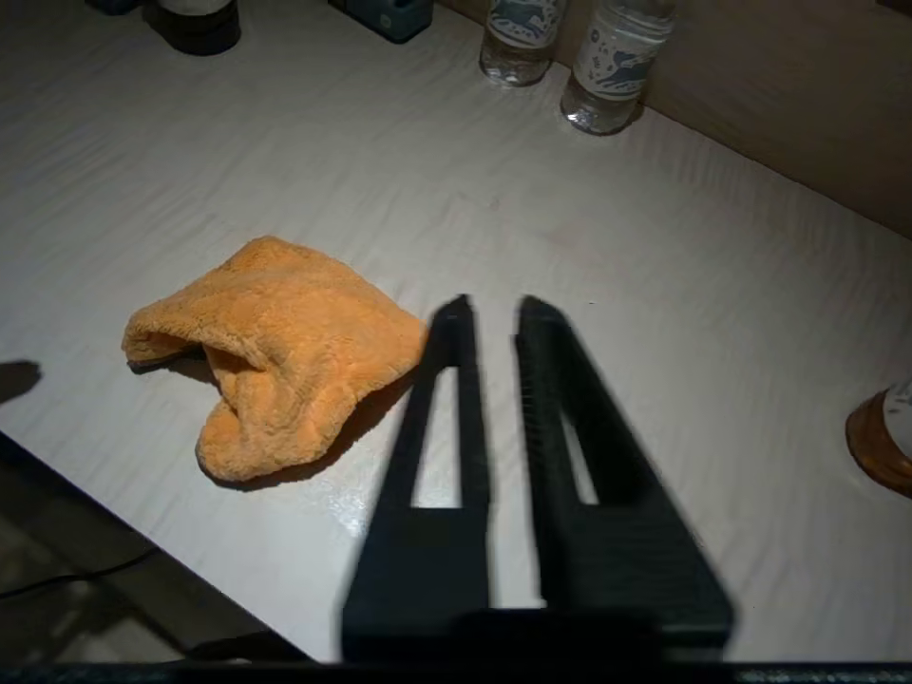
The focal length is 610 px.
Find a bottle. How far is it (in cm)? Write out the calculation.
Pixel: (628, 31)
Edges: (581, 46), (647, 72)
Span in pixels = √((647 - 581)² + (72 - 46)²) = 71 px
Real span ≈ 5.7 cm
Depth = focal length × real span / span in pixels = 610 × 5.7 / 71 = 49.0 cm
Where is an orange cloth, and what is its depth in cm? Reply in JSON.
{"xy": [312, 340], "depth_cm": 33.5}
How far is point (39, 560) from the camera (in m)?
1.16
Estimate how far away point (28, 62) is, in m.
0.50
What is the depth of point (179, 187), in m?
0.46
